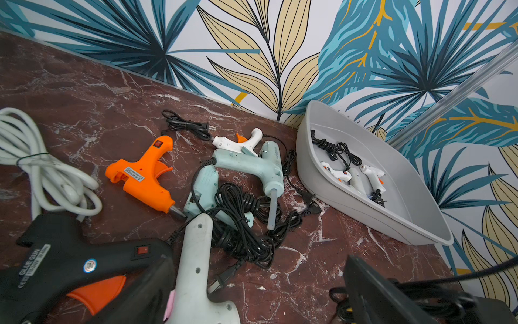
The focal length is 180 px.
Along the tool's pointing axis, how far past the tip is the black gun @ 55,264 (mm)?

51 mm.

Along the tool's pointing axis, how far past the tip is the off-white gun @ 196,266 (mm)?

81 mm.

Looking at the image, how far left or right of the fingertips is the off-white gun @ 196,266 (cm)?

Left: 7.6 cm.

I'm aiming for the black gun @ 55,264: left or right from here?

Left.

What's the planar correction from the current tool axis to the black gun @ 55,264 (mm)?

Left: 194 mm and down: 73 mm.

